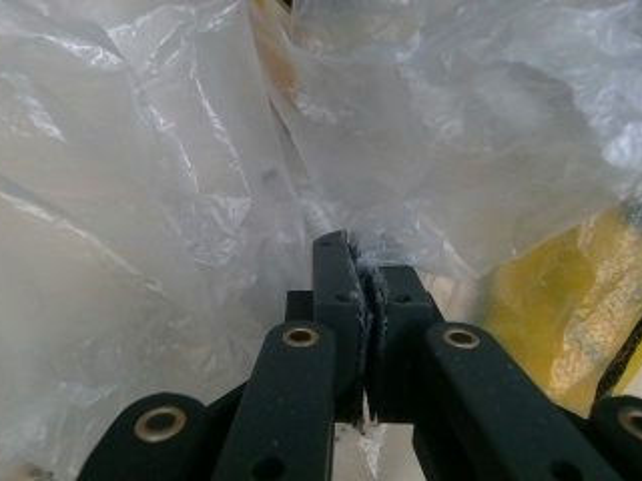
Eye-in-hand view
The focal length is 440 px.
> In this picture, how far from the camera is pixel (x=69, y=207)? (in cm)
14.0 cm.
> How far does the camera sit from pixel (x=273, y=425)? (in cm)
5.4 cm.
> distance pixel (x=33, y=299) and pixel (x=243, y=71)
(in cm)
10.5 cm.
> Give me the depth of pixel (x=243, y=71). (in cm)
16.1 cm.
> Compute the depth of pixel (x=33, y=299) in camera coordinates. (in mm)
131 mm.
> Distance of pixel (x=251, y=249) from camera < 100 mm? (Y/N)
N.
